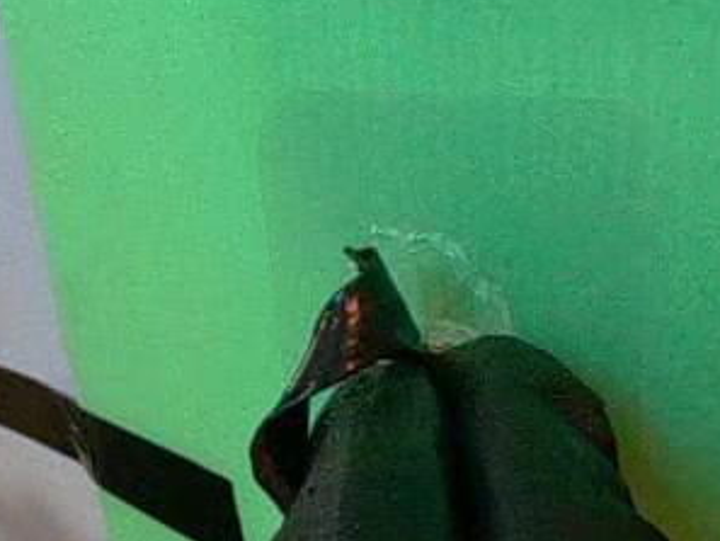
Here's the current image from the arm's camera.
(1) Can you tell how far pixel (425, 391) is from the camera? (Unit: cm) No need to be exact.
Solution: Around 8 cm.
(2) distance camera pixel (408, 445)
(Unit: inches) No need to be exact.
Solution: Estimated at 3 in.
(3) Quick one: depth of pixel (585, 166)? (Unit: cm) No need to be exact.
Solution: It's 9 cm away.
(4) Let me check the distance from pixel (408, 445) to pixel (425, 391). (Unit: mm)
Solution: Roughly 9 mm.
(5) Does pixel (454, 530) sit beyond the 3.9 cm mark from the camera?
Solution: Yes
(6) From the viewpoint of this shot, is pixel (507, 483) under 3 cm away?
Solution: No
